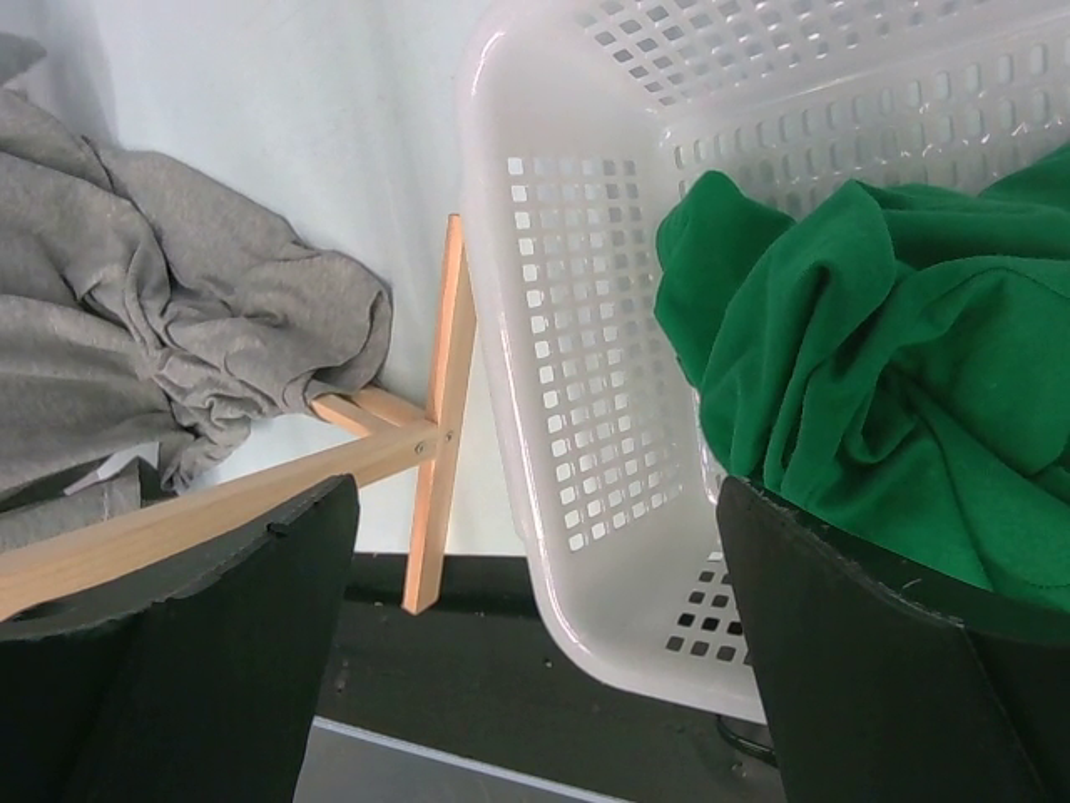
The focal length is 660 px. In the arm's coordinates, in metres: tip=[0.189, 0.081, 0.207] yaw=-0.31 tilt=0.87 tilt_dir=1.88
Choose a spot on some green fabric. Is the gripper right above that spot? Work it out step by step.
Green fabric: at (871, 347)
Where the gripper would land: (693, 406)
Error right in the picture ≈ 0.059 m
Error up in the picture ≈ 0.029 m
Picture right, in the arm's axes = (cos(yaw), sin(yaw)) = (cos(-0.31), sin(-0.31)) = (0.952, -0.305)
Picture up, in the arm's axes = (-sin(yaw), cos(yaw)) = (0.305, 0.952)
Move = error right × picture right + error up × picture up = 0.059 × (0.952, -0.305) + 0.029 × (0.305, 0.952) = (0.065, 0.010) m
Goal = tip + move = (0.189, 0.081) + (0.065, 0.010) = (0.254, 0.091) m
Length of the move = √(0.065² + 0.010²) = 0.066 m
Lined up (within 0.02 m)? 0.066 ≥ 0.02, so no
